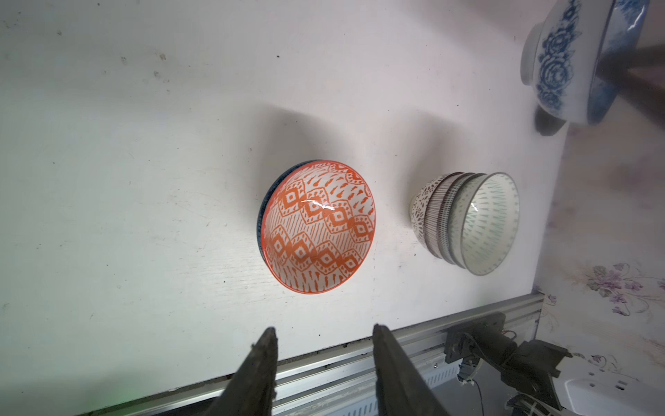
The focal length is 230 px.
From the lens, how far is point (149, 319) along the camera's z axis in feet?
0.738

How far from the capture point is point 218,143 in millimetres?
228

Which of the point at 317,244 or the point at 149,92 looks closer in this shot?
the point at 149,92

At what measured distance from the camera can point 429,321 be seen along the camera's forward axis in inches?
17.21

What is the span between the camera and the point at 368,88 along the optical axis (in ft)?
0.957

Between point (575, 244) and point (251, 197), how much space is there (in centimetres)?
82.3

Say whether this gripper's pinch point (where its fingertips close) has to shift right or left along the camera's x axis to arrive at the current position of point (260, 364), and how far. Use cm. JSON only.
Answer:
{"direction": "left", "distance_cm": 2.1}

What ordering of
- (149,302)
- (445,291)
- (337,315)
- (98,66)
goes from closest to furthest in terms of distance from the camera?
(98,66)
(149,302)
(337,315)
(445,291)

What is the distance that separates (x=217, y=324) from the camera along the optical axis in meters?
0.256

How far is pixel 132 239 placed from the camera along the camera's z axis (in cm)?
20.9

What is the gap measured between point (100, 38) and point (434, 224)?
0.351 m

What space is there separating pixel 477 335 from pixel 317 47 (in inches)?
22.28

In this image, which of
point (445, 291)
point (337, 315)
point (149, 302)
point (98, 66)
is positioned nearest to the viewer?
point (98, 66)

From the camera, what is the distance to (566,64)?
0.168 metres

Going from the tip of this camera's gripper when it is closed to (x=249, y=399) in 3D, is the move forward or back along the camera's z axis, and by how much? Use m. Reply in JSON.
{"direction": "back", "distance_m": 0.035}

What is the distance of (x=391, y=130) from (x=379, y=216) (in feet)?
0.370

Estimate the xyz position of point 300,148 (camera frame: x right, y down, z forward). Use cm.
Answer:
(-3.2, -6.1, 26.7)

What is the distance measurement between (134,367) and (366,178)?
31.4 centimetres

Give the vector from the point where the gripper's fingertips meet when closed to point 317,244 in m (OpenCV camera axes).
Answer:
(-0.013, -0.009, 0.169)

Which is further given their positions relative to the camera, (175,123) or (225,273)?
(225,273)

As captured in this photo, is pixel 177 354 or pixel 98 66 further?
pixel 177 354

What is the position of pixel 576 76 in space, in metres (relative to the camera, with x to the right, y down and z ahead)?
(0.179, -0.087, 0.167)

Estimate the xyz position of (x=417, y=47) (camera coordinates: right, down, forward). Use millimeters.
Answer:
(122, -201, 317)

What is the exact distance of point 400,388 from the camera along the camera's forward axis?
67 mm

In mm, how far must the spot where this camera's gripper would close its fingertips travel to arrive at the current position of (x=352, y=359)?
316

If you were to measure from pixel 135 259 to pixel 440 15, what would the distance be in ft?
1.509

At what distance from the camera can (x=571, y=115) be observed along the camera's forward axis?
18.8 centimetres
